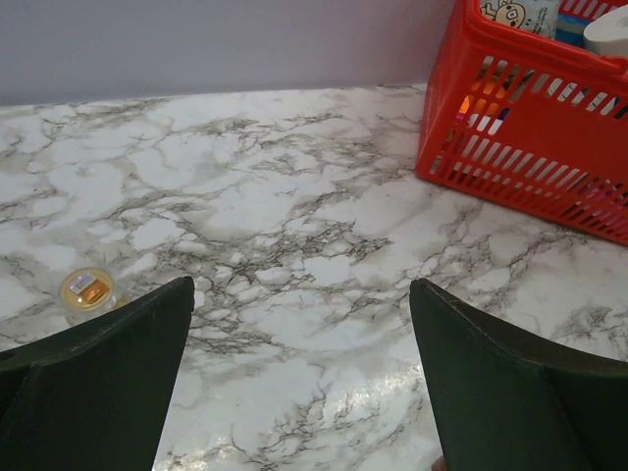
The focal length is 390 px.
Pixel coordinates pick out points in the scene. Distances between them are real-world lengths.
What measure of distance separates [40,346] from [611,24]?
713mm

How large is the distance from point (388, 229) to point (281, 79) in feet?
1.064

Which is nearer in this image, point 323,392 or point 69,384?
point 69,384

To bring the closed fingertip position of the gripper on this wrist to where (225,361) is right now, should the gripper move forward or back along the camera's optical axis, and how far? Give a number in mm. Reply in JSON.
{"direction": "forward", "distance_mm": 230}

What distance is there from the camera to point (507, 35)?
14.62 inches

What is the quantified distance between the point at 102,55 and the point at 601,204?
71.5 centimetres

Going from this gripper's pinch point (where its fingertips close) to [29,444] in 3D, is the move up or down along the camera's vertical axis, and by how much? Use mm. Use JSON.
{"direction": "down", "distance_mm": 17}

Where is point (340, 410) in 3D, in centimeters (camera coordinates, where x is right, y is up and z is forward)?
(2.4, -16.6, 37.3)

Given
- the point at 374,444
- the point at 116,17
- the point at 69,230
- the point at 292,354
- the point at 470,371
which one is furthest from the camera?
the point at 116,17

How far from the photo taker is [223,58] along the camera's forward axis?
580mm

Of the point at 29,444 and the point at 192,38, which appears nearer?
the point at 29,444

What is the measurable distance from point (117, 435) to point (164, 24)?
1.843 ft

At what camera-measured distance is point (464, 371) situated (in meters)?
0.096

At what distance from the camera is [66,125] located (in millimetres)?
515

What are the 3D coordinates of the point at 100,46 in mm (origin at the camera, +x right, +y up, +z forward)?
(-289, 259, 509)

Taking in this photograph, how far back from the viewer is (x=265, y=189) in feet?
1.688

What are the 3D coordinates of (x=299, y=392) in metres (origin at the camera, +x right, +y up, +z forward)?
(-0.017, -0.150, 0.375)

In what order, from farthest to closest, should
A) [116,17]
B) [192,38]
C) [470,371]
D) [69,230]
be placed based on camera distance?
[192,38]
[116,17]
[69,230]
[470,371]

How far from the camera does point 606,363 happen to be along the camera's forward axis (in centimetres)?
7.2

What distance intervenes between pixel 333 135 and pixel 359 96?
12.5cm

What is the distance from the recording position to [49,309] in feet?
1.230

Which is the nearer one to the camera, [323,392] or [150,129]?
[323,392]

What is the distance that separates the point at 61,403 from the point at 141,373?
0.110 feet

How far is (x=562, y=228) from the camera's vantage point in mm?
581

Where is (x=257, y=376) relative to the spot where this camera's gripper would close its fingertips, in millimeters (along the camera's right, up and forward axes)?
(-52, -115, 228)

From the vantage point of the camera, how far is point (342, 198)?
532 millimetres

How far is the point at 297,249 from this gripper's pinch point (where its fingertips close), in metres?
0.321
